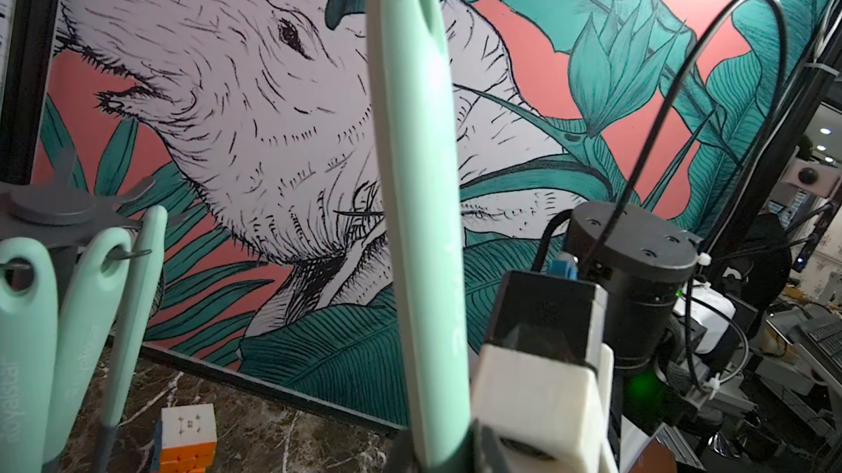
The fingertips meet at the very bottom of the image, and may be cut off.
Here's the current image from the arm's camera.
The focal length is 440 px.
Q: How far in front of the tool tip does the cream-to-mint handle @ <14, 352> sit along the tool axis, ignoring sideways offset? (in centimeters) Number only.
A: 5.2
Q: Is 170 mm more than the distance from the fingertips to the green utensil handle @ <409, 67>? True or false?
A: True
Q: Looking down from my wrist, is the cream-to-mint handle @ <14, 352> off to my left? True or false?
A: True
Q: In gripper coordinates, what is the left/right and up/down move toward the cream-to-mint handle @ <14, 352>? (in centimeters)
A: 14.9 to the left, 2.6 down
